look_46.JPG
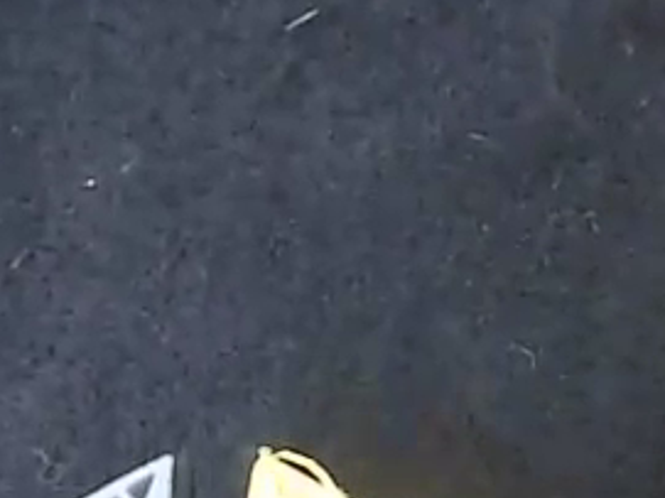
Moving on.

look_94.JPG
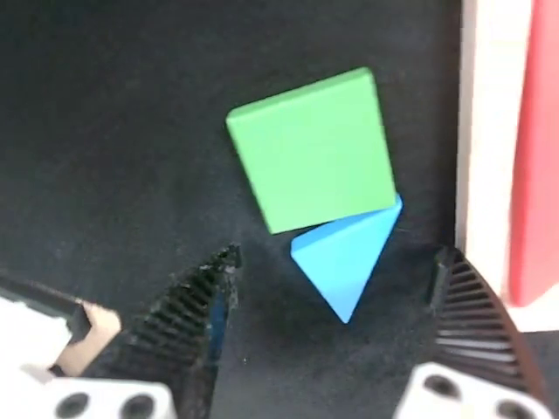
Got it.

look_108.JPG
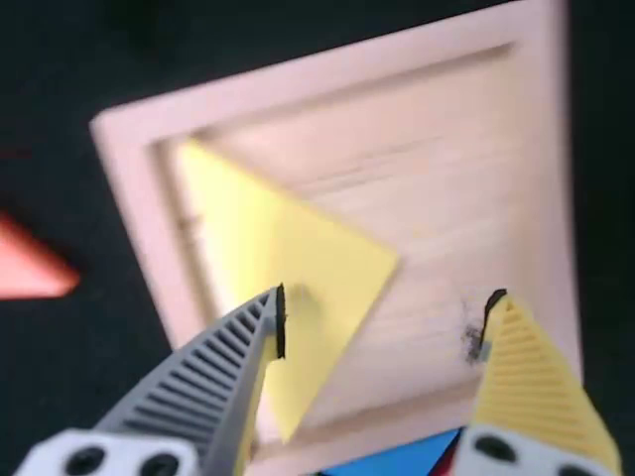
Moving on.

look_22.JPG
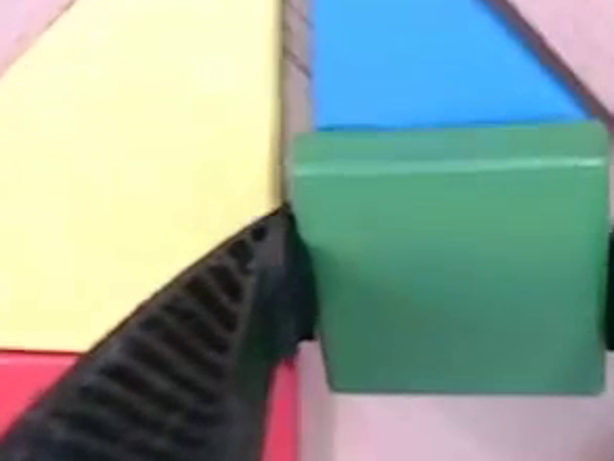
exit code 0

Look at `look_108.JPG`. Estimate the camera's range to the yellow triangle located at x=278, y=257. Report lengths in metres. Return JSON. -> {"result_m": 0.133}
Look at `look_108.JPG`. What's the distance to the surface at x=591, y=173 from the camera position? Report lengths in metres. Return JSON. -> {"result_m": 0.135}
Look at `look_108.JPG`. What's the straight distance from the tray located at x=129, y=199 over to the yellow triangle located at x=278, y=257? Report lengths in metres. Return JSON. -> {"result_m": 0.044}
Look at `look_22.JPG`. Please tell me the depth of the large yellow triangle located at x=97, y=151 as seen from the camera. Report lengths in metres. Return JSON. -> {"result_m": 0.122}
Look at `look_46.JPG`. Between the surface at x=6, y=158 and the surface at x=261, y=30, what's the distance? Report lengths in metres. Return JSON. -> {"result_m": 0.037}
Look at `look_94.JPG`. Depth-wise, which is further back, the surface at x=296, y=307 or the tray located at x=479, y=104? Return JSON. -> {"result": "surface at x=296, y=307"}
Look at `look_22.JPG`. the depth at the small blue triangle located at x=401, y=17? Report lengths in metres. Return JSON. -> {"result_m": 0.110}
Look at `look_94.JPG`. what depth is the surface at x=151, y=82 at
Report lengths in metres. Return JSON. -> {"result_m": 0.104}
